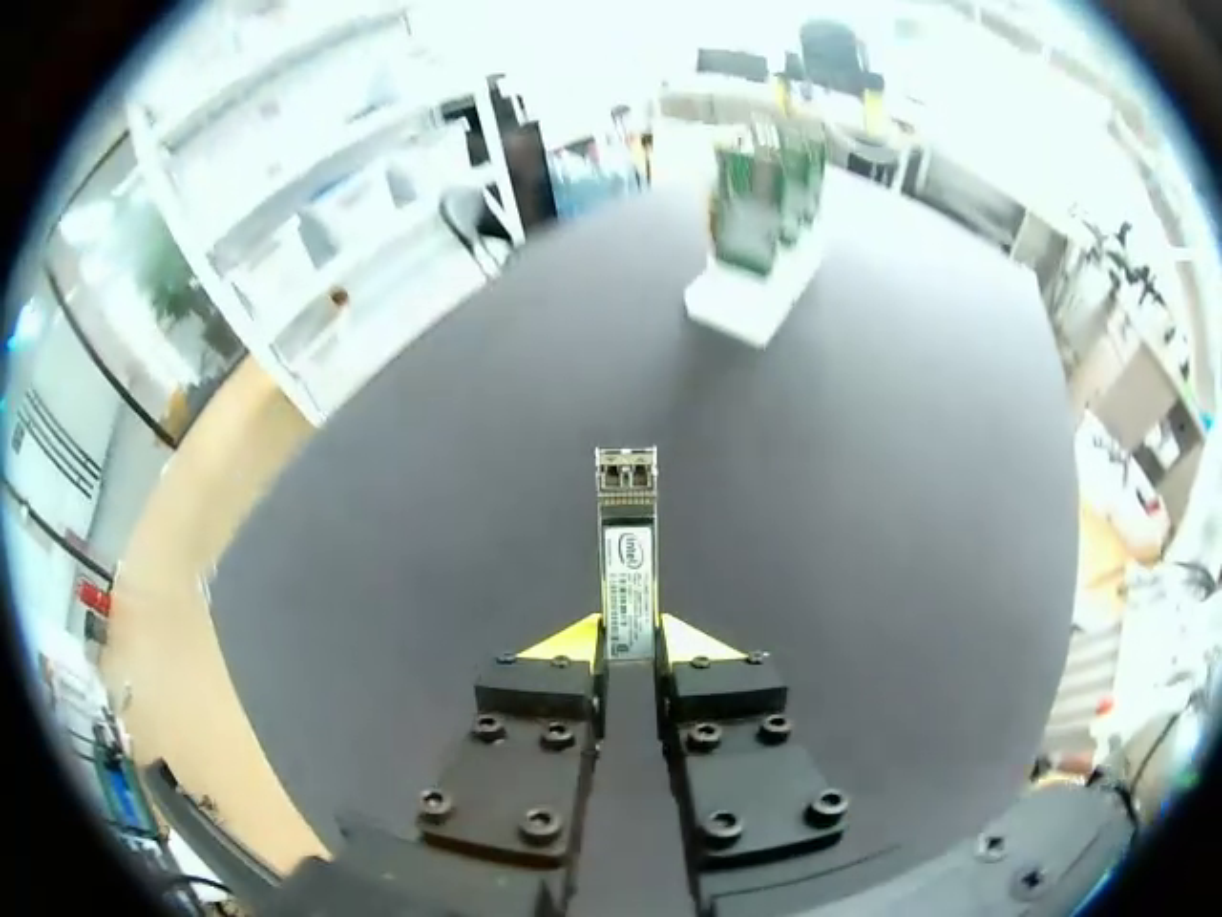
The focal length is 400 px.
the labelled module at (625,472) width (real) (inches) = 0.6
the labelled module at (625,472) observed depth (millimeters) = 109
